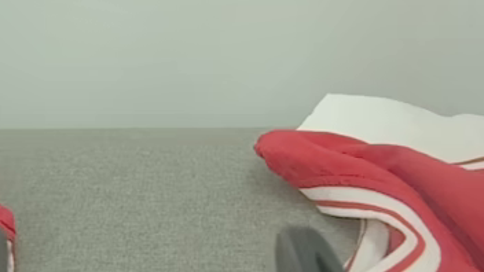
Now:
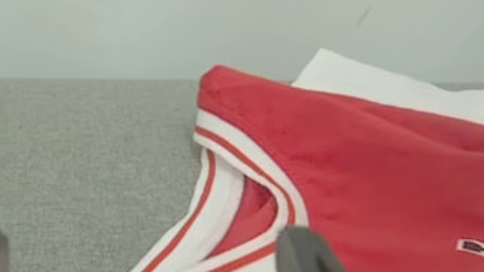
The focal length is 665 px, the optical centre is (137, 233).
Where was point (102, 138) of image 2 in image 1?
[270, 186]
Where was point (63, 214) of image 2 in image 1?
[248, 257]
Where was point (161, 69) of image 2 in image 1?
[301, 113]
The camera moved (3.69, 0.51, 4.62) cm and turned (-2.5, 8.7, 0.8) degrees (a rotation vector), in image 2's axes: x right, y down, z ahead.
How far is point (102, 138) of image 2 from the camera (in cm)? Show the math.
Match in image 1: (270, 186)
Lens distortion: small
Without the rotation = (270, 186) rotated by (2.5, -8.7, -0.8) degrees = (167, 157)
Disparity in x = 167 − 102 = 65 px
Pixels from centre = 167 − 137 = 30 px
Depth = (focal length × move right − pixels from centre × move ahead) / disparity = (665 × 3.69 − 30 × 4.62) / 65 = (2453.85 − 138.6) / 65 = 2315.25 / 65 = 35.6 cm
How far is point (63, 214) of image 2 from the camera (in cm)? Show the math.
Match in image 1: (248, 257)
Lens distortion: small
Without the rotation = (248, 257) rotated by (2.5, -8.7, -0.8) degrees = (146, 227)
Disparity in x = 146 − 63 = 83 px
Pixels from centre = 146 − 137 = 9 px
Depth = (focal length × move right − pixels from centre × move ahead) / disparity = (665 × 3.69 − 9 × 4.62) / 83 = (2453.85 − 41.58) / 83 = 2412.27 / 83 = 29.1 cm
